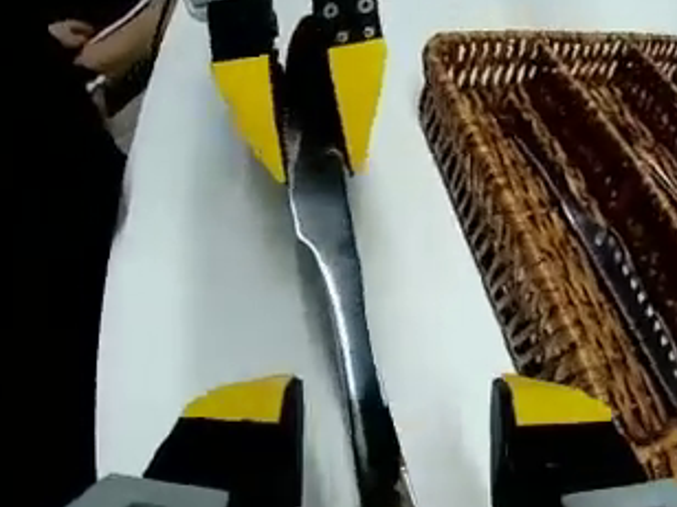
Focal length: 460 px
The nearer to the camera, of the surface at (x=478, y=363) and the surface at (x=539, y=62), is the surface at (x=478, y=363).
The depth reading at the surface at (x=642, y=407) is 6.7 in.
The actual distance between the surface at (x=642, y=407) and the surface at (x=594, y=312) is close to 2.1 in.
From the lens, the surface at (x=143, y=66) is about 28.4 in away.
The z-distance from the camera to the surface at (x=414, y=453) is 7.1 in.
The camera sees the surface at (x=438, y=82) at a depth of 9.3 in.
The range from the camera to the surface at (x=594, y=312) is 7.9 in.
